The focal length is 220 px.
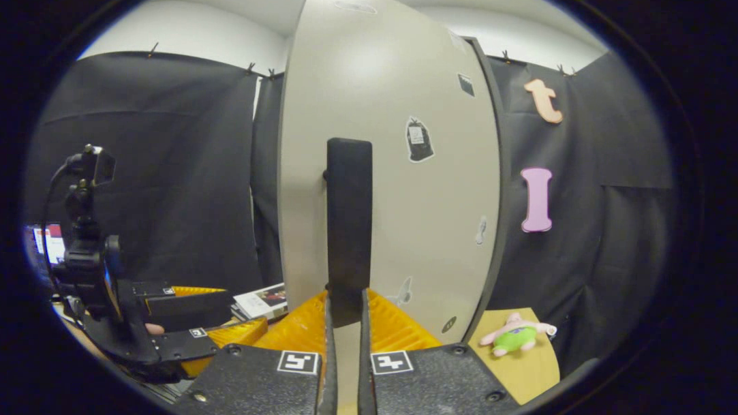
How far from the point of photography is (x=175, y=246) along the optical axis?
2.160ft

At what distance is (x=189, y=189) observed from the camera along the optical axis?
69.2 centimetres

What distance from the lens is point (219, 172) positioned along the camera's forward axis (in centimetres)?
75.8

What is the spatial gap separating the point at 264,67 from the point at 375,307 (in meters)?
1.266

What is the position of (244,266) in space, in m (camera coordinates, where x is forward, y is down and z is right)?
(0.993, 0.363, -0.651)

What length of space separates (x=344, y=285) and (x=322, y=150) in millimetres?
97

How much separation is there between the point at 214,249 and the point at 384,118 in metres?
0.981

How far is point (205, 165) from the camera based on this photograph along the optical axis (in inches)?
28.26

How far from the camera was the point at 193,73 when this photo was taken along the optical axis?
63.5 cm

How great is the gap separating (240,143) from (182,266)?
0.701 metres

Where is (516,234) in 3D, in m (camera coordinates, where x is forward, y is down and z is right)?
(0.800, 0.129, 0.654)

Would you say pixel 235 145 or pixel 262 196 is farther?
pixel 262 196

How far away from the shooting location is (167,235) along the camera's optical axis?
64.6 centimetres

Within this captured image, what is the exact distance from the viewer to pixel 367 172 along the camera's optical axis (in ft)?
0.393

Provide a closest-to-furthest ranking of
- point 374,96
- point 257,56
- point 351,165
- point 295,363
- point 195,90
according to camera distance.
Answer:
point 295,363, point 351,165, point 374,96, point 195,90, point 257,56

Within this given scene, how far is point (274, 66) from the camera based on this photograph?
862mm

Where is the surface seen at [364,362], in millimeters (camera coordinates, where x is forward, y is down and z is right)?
(61, 64, 1)

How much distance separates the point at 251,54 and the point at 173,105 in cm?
52.2

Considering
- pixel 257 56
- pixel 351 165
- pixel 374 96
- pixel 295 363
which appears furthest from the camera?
pixel 257 56

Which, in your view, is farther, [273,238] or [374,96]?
[273,238]

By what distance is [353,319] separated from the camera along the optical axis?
12.5cm

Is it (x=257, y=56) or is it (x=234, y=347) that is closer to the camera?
(x=234, y=347)

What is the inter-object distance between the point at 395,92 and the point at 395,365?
0.657 ft
